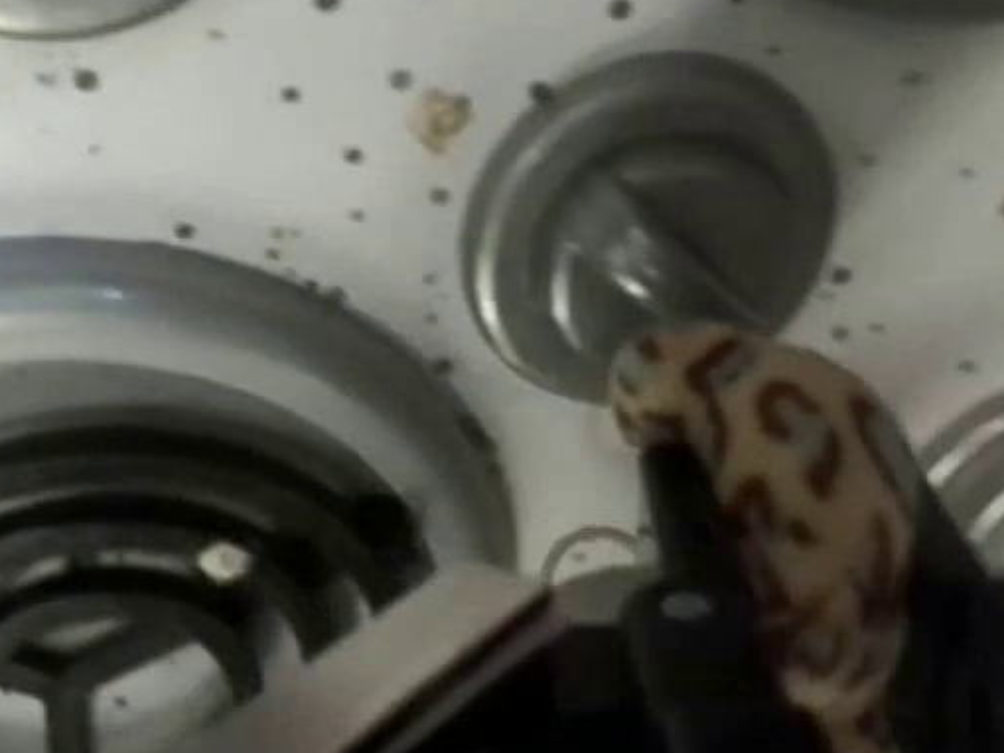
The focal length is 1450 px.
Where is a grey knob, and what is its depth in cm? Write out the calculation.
Pixel: (649, 219)
Edge pixels: (466, 285), (824, 146)
Size in pixels = sqrt((824 - 466)**2 + (285 - 146)**2) = 384 px
Real size ~ 5.3 cm
Distance from the camera = focal length * real size / size in pixels = 1450 * 5.3 / 384 = 20.0 cm
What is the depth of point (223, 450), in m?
0.198
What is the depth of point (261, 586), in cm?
20.8
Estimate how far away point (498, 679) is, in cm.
11.4
